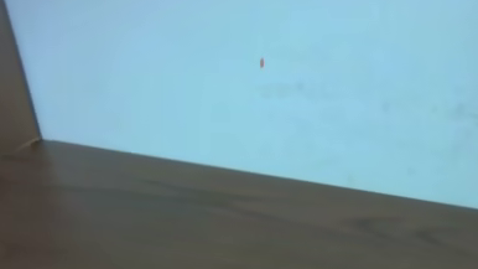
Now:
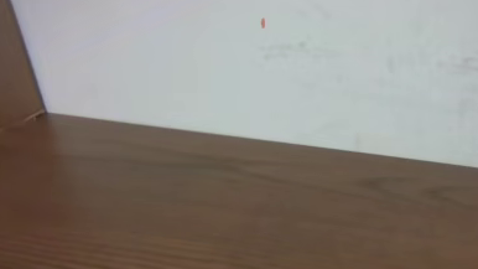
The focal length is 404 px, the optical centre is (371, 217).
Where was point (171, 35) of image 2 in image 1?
[171, 70]
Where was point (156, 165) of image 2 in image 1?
[150, 199]
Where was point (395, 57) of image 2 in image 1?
[390, 100]
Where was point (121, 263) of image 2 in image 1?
out of view
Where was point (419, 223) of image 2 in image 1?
[408, 268]
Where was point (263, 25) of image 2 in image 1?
[262, 63]
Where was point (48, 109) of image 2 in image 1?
[44, 136]
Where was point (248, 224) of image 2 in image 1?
[239, 266]
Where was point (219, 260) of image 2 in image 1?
out of view
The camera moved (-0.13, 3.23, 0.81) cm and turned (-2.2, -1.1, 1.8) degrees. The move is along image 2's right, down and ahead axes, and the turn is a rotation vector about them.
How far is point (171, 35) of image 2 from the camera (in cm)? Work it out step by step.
Same point in image 1: (171, 70)
Lens distortion: small
Corrected for the turn = (171, 70) rotated by (2.2, 1.1, -1.8) degrees = (173, 60)
Shift in y = 60 − 35 = 25 px
Pixels from centre = 60 − 217 = -157 px
Depth = (focal length × move down − pixels from centre × move ahead) ÷ shift = (404 × 3.23 − (-157) × 0.81) ÷ 25 = (1304.92 − (-127.17)) ÷ 25 = 1432.09 ÷ 25 = 57.3 cm
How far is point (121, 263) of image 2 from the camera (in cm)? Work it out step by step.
Same point in image 1: out of view, so can't triangulate
Estimated depth ≈ 35.3 cm
